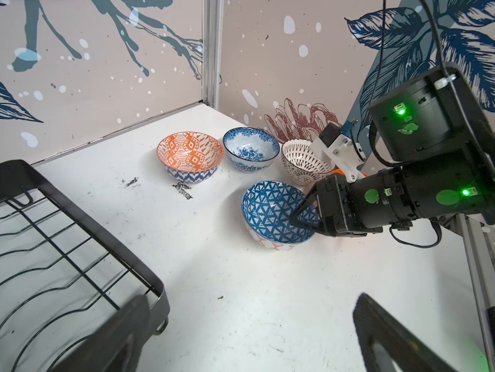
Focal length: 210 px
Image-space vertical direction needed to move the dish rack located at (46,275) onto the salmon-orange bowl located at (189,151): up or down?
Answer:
up
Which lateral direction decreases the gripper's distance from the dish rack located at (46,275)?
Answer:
left
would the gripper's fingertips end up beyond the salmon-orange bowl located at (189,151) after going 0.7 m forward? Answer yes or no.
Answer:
yes
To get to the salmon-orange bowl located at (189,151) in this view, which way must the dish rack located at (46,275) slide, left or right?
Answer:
right
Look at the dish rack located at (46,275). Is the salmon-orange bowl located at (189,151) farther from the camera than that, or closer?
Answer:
farther
